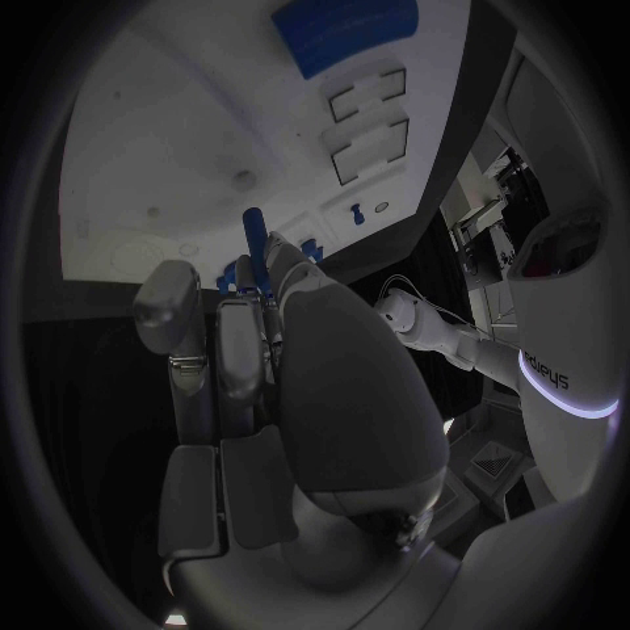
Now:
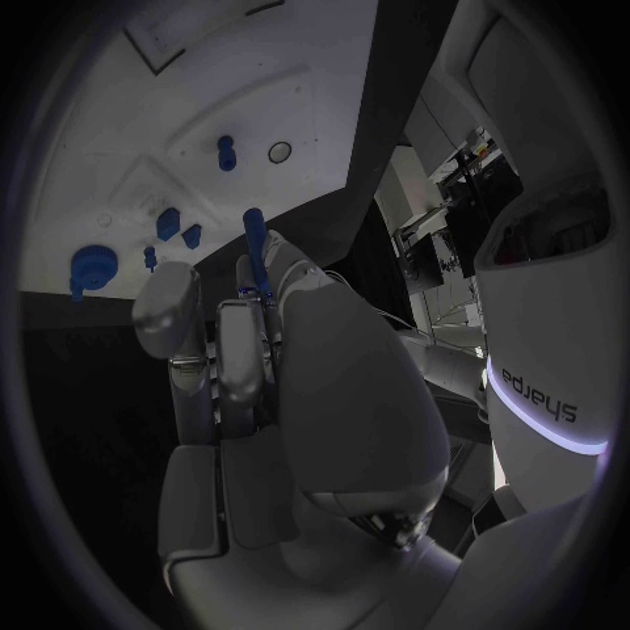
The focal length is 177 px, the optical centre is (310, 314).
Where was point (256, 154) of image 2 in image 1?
[369, 210]
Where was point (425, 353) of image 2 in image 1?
[477, 346]
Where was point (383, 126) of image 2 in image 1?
[443, 177]
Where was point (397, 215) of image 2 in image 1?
[455, 210]
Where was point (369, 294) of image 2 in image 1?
[430, 289]
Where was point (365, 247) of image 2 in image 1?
[425, 243]
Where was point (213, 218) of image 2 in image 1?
[331, 243]
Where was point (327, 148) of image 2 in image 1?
[407, 198]
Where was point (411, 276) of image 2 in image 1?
[470, 271]
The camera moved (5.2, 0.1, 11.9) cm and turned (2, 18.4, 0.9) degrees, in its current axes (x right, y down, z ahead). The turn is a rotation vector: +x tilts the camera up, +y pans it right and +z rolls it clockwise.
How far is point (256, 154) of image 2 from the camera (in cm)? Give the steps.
In image 1: (369, 210)
Lens distortion: too large to triangulate
Depth by eye ≈ 12.9 cm
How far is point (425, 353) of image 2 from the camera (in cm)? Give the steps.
In image 1: (477, 346)
Lens distortion: too large to triangulate
Depth by eye ≈ 42.9 cm
